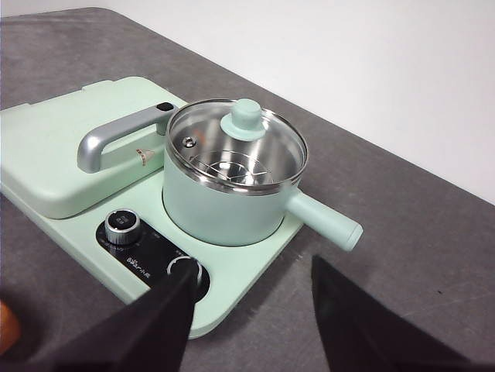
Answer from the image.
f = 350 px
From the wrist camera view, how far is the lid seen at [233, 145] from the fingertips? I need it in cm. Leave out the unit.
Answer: 29.1
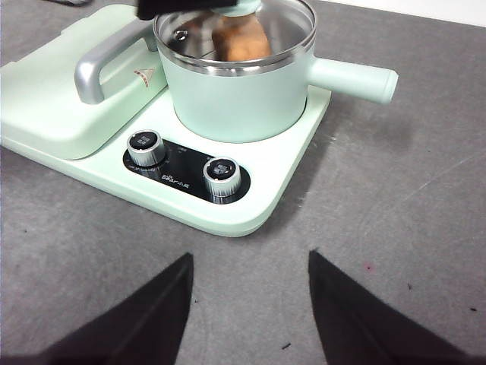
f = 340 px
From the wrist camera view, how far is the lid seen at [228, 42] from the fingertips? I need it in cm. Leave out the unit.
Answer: 26.8
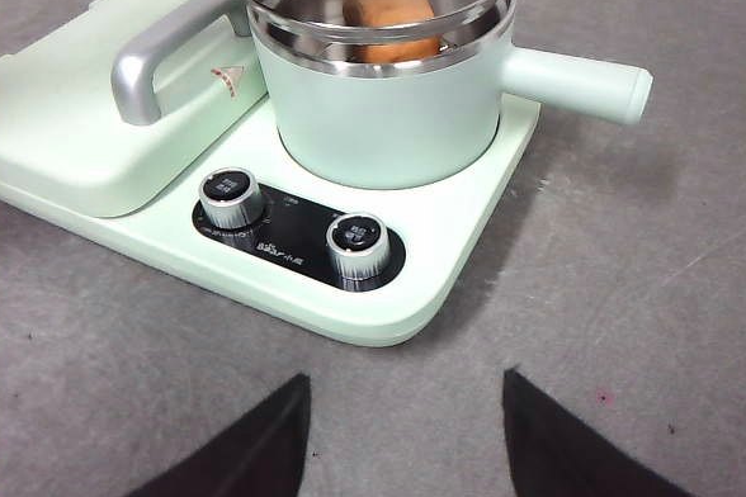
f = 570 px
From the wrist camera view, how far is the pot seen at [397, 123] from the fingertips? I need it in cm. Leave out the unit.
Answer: 21.9
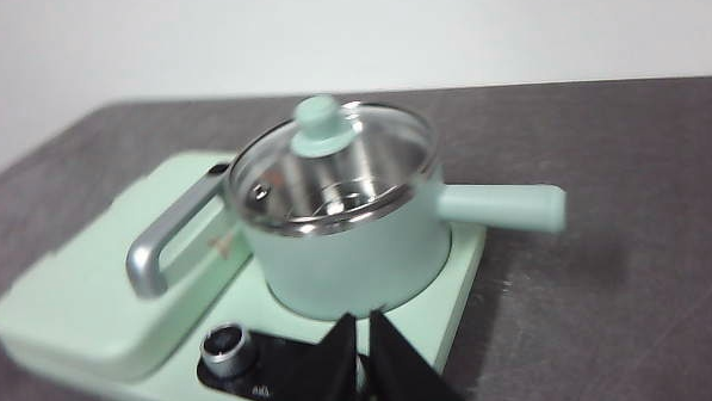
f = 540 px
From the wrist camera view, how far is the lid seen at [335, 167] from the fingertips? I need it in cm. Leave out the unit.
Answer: 28.4
